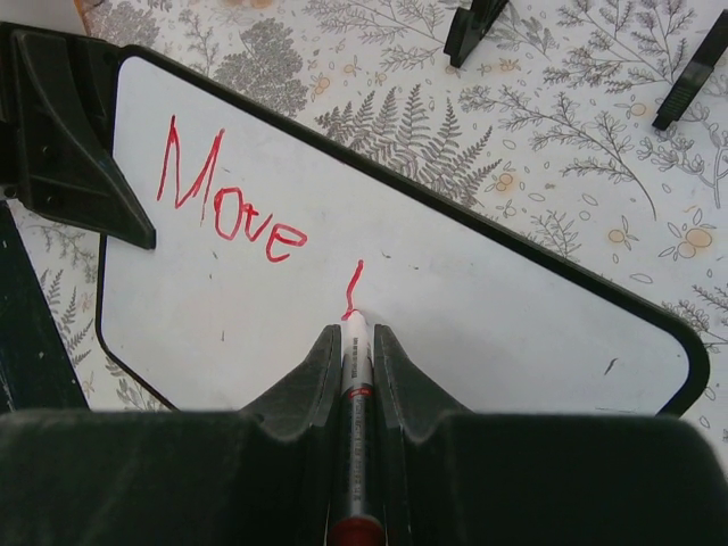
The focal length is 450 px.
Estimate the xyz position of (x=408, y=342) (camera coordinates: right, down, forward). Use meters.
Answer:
(0.019, 0.027, 0.190)

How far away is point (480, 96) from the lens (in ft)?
1.078

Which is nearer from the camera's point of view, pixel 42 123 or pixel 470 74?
pixel 42 123

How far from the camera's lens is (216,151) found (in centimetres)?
21.5

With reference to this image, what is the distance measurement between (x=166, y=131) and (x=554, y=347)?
208 millimetres

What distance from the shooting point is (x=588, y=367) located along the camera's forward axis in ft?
0.518

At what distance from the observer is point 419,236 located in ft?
0.582

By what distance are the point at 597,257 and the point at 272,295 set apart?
0.639 ft

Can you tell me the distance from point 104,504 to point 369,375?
0.273 ft

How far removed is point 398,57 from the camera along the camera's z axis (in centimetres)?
36.3

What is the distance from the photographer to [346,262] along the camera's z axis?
196 millimetres

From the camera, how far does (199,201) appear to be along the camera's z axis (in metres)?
0.230

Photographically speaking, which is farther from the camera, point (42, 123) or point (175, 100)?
point (42, 123)

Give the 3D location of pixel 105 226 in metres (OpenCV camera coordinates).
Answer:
(-0.152, -0.030, 0.259)

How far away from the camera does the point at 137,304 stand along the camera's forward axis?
0.281 metres

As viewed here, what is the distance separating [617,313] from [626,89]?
217 mm

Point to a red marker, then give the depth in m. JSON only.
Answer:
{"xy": [355, 381], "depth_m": 0.111}

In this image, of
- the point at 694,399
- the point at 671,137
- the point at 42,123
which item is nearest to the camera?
the point at 694,399
